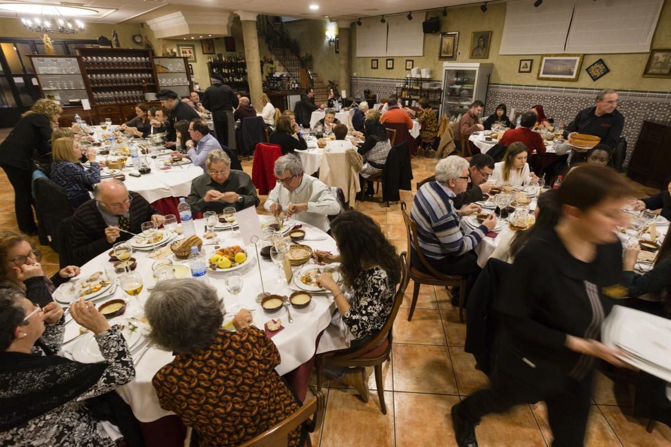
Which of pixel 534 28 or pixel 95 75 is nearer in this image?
pixel 534 28

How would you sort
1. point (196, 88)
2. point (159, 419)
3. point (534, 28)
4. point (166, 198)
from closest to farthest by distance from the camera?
1. point (159, 419)
2. point (166, 198)
3. point (534, 28)
4. point (196, 88)

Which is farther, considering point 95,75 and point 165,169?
point 95,75

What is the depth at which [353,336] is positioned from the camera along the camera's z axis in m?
1.89

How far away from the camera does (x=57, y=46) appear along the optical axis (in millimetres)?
11008

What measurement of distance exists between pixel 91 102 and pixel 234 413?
10457mm

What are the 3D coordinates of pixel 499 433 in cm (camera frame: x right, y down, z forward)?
(100, 128, 206)

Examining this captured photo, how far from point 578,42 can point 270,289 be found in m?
8.32

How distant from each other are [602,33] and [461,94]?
119 inches

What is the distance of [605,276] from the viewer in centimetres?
136

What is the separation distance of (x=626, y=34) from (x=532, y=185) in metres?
5.52

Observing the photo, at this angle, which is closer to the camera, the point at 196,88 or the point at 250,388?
the point at 250,388

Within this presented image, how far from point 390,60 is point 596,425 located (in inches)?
436

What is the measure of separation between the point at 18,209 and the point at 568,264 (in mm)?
6063

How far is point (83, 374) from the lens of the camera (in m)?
1.23

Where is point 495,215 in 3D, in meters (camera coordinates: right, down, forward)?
(1.26, -0.06, 2.65)

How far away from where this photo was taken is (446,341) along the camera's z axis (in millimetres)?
2773

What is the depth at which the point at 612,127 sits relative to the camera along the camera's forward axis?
15.0ft

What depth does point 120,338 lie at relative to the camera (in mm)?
1384

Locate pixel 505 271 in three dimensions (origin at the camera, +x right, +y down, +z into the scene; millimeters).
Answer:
(919, 262, 1830)

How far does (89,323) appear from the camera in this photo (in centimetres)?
140

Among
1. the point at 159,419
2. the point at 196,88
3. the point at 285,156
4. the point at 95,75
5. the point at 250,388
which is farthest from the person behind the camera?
the point at 196,88

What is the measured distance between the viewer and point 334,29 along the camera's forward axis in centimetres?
1148
